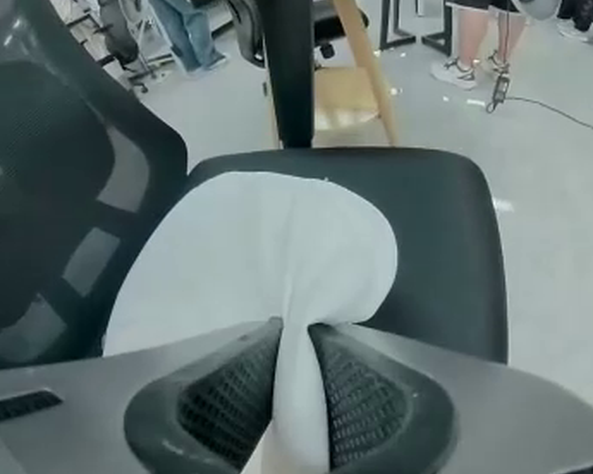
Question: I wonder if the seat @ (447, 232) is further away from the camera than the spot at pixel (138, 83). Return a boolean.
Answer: false

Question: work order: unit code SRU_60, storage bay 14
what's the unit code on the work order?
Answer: the unit code is SRU_60.

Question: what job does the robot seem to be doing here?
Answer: it seems to be picking up or placing a piece of white fabric on a black chair.

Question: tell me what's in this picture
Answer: a gripper is pinching a white piece of fabric over a black chair seat, with other furniture and people's legs on a pale floor behind.

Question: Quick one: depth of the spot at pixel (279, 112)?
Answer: ~32.2 cm

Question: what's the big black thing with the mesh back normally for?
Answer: it's normally used for sitting on.

